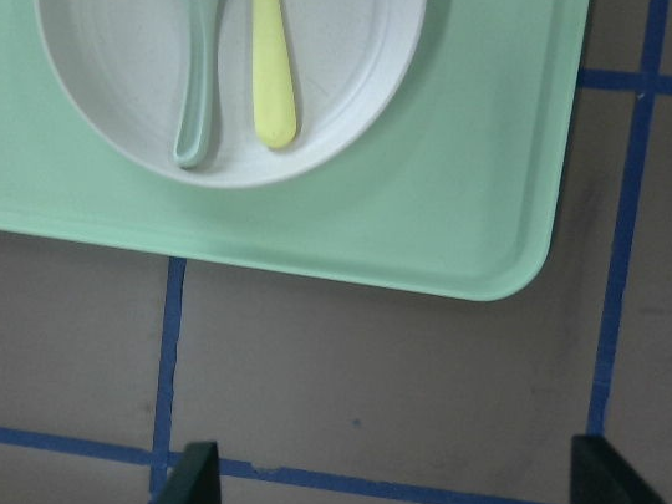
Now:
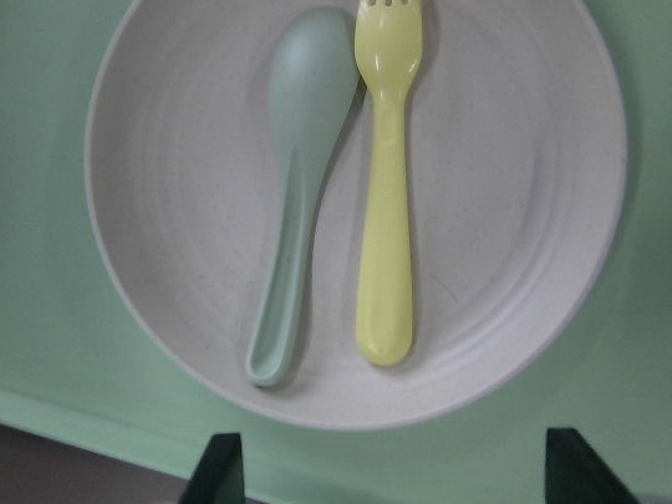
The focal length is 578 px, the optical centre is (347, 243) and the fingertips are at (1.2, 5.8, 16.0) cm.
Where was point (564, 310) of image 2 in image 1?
[396, 77]
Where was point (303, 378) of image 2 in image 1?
[219, 163]
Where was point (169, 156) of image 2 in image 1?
[101, 7]
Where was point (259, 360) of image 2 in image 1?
[182, 150]
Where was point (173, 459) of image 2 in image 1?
[129, 238]
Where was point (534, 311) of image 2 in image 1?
[378, 87]
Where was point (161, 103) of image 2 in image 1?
out of view
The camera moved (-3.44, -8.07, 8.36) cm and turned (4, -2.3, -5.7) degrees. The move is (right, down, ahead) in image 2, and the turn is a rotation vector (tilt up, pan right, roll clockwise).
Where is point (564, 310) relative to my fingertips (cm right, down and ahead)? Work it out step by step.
Same point in image 1: (396, 77)
Lens distortion: small
Corrected for the turn = (396, 77) rotated by (-4, 2.3, 5.7) degrees = (432, 126)
Disparity in y = 126 − 310 = -184 px
Pixels from centre = 126 − 243 = -117 px
Depth = (focal length × move down − pixels from centre × move ahead) ÷ disparity = (578 × (-8.07) − (-117) × 8.36) ÷ (-184) = (-4664.46 − (-978.12)) ÷ (-184) = -3686.34 ÷ (-184) = 20.0 cm
Right of the camera = (x − centre x) × depth ÷ focal length = (564 − 347) × 20.0 ÷ 578 = 7.5 cm
Down from the camera = (y − centre y) × depth ÷ focal length = (310 − 243) × 20.0 ÷ 578 = 2.3 cm
Offset = (right, down, depth) − fingertips = (7.5, 2.3, 20.0) − (1.2, 5.8, 16.0) = (6.3, -3.5, 4.0) cm
Between the fingers? no
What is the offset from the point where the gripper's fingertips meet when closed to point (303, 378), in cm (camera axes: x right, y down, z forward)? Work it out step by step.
Same point in image 1: (219, 163)
Lens distortion: small
Corrected for the turn = (219, 163) rotated by (-4, 2.3, 5.7) degrees = (250, 193)
Disparity in y = 193 − 378 = -185 px
Pixels from centre = 193 − 243 = -50 px
Depth = (focal length × move down − pixels from centre × move ahead) ÷ disparity = (578 × (-8.07) − (-50) × 8.36) ÷ (-185) = (-4664.46 − (-418)) ÷ (-185) = -4246.46 ÷ (-185) = 23.0 cm
Right of the camera = (x − centre x) × depth ÷ focal length = (303 − 347) × 23.0 ÷ 578 = -1.8 cm
Down from the camera = (y − centre y) × depth ÷ focal length = (378 − 243) × 23.0 ÷ 578 = 5.4 cm
Offset = (right, down, depth) − fingertips = (-1.8, 5.4, 23.0) − (1.2, 5.8, 16.0) = (-3.0, -0.4, 7.0) cm
Between the fingers? no
